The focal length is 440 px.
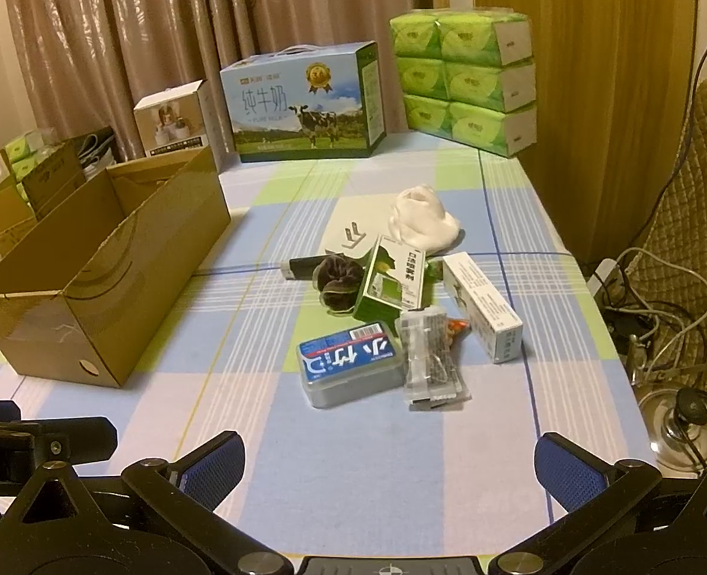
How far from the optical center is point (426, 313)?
1.258 ft

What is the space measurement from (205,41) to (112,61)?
1.416ft

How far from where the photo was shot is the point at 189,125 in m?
0.768

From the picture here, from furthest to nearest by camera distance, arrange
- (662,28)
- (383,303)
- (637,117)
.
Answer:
1. (637,117)
2. (662,28)
3. (383,303)

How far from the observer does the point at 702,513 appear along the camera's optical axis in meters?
0.051

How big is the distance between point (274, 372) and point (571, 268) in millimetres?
349

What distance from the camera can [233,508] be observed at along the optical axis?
296 mm

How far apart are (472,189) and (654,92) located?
56.8 centimetres

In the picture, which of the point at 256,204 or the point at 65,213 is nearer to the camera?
the point at 65,213

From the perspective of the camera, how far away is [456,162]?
0.730m

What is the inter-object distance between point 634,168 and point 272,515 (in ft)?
3.351

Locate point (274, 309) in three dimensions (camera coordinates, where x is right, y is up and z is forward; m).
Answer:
(-0.088, -0.023, 0.490)

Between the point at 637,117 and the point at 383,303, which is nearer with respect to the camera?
the point at 383,303

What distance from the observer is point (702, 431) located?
1.304ft

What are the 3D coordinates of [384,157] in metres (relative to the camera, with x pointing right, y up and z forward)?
(0.053, 0.236, 0.781)

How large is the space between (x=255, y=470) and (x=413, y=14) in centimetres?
80.2

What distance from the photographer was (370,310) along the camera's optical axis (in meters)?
0.406

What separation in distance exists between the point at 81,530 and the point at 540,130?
962 mm

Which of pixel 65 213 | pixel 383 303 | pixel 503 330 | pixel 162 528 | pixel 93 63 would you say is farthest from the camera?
pixel 93 63

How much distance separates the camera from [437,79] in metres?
0.749

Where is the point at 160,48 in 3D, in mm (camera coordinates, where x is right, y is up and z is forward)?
(-805, 995, 1510)

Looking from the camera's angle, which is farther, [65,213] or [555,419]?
[65,213]

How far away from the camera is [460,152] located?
766mm
